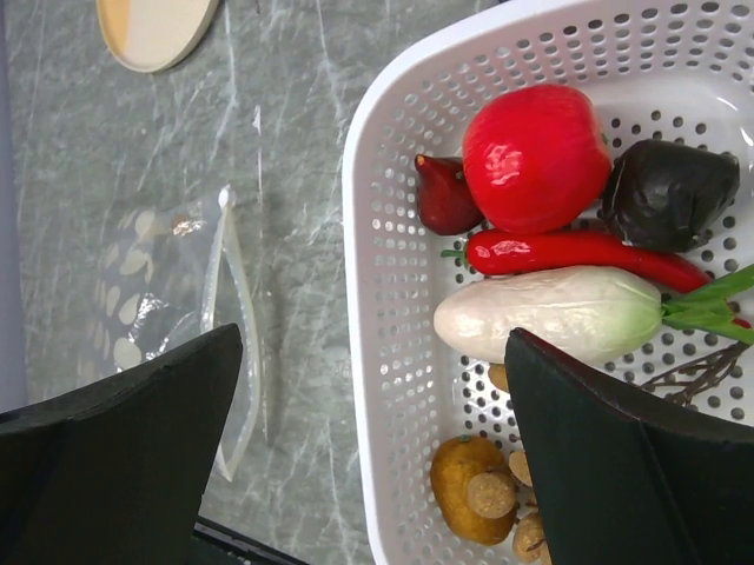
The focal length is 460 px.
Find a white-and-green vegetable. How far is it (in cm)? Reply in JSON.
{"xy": [595, 312], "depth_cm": 24.0}
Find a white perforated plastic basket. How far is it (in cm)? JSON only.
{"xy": [663, 67], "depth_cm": 25.6}
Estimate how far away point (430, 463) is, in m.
0.327
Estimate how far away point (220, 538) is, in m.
0.495
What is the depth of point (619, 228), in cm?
24.5
